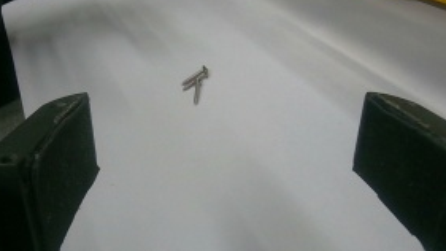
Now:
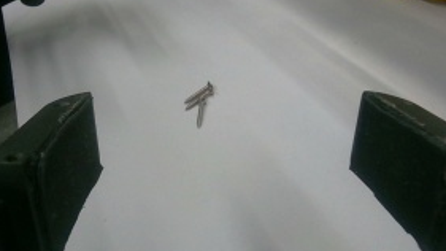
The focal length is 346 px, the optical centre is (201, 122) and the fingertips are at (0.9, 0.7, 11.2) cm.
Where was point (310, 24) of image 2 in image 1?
[295, 17]
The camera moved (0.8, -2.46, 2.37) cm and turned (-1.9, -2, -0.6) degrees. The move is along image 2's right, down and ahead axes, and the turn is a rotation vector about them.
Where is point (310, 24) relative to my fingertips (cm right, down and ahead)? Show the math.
Match in image 1: (295, 17)
Lens distortion: small
Without the rotation = (295, 17) rotated by (1.9, 2, 0.6) degrees = (310, 4)
Parallax in y = 4 - 24 = -20 px
Pixels from centre = 4 - 122 = -118 px
Depth = (focal length · move down - pixels from centre · move ahead) / parallax = (346 · (-2.46) - (-118) · 2.37) / (-20) = (-851.16 - (-279.66)) / (-20) = -571.5 / (-20) = 28.6 cm
Right of the camera = (x - centre x) · depth / focal length = (310 - 201) · 28.6 / 346 = 9.0 cm
Down from the camera = (y - centre y) · depth / focal length = (24 - 122) · 28.6 / 346 = -8.1 cm
From the fingertips = (right, down, depth) - fingertips = (9.0, -8.1, 28.6) - (0.9, 0.7, 11.2) = (8.1, -8.8, 17.4) cm
Between the fingers? no
